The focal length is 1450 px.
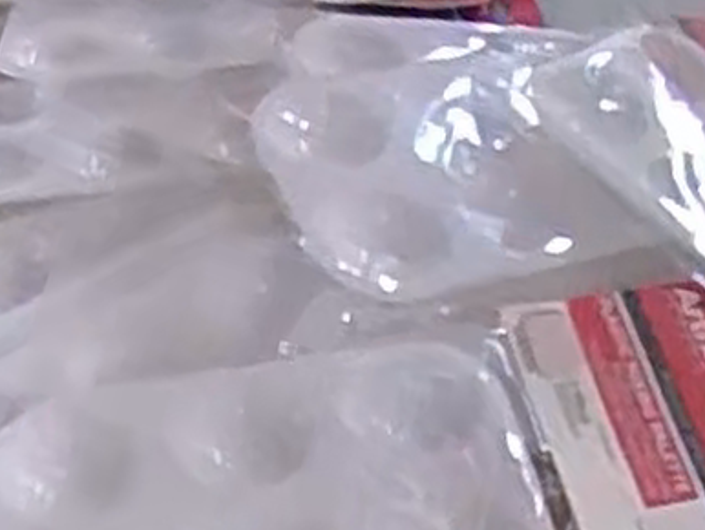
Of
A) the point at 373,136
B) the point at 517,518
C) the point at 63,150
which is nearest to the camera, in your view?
the point at 517,518

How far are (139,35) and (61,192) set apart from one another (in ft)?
0.28

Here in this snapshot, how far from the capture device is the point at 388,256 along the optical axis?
1.287ft

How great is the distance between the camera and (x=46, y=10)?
20.85 inches

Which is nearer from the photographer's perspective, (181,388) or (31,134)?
(181,388)

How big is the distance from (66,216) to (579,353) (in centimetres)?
17.0

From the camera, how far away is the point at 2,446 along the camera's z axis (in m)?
0.36

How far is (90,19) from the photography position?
0.53 meters

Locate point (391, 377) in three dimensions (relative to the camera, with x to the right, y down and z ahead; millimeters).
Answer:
(10, 28, 364)

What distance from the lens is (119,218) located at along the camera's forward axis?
0.45m

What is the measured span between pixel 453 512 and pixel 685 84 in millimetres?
173

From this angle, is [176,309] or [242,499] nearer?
[242,499]

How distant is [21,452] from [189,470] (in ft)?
0.13

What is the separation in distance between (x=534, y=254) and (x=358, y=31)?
4.92 inches

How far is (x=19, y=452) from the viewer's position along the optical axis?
1.164 ft

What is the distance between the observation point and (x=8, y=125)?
48.9 centimetres

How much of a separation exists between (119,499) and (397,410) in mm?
67

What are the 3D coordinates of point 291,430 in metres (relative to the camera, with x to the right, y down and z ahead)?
(-0.014, 0.039, 0.354)

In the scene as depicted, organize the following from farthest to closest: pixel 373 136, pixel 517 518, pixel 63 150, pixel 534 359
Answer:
pixel 63 150 > pixel 373 136 > pixel 534 359 > pixel 517 518

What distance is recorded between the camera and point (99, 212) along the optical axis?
17.81 inches

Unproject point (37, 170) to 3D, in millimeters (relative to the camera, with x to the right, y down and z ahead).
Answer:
(-99, -30, 470)

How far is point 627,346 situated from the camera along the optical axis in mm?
374
